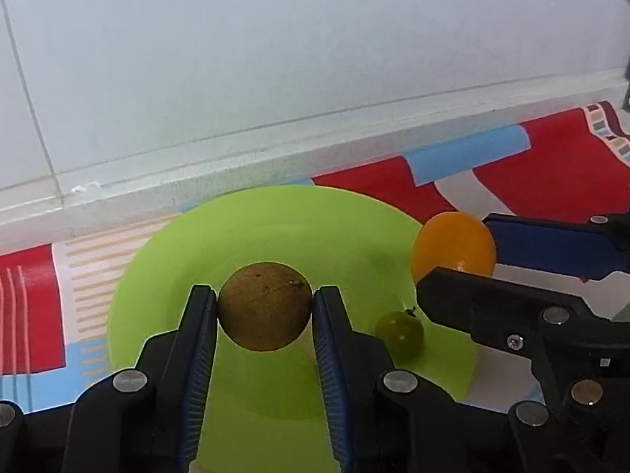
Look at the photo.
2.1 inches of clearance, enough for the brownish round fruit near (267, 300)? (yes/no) yes
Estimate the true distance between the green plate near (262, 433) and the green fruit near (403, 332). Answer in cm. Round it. It's about 9 centimeters.
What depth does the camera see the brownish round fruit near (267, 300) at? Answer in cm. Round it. Approximately 11 centimeters.
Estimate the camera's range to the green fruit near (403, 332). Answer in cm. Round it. Around 22 centimeters.
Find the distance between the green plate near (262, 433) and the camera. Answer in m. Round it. The green plate near (262, 433) sits about 0.19 meters away.
